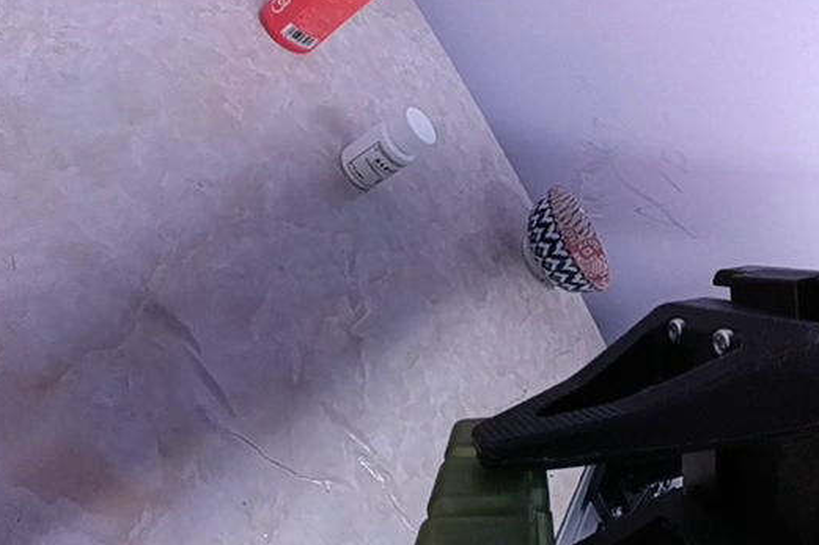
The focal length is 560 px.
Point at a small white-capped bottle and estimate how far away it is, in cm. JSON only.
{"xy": [392, 146], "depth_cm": 33.2}
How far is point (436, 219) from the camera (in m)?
0.43
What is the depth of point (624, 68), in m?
0.60
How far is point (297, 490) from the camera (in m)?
0.23
